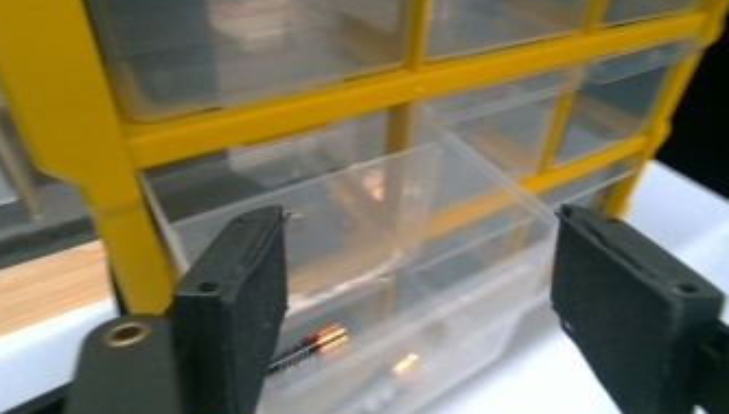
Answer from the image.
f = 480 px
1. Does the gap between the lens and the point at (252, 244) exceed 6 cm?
Yes.
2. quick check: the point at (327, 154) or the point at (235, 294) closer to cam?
The point at (235, 294).
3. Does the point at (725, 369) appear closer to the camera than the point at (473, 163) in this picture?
Yes.
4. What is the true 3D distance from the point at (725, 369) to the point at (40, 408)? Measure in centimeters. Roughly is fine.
9 cm.
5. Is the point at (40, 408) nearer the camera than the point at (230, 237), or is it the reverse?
The point at (40, 408).
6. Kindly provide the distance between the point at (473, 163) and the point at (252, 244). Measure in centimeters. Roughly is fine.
13 cm.
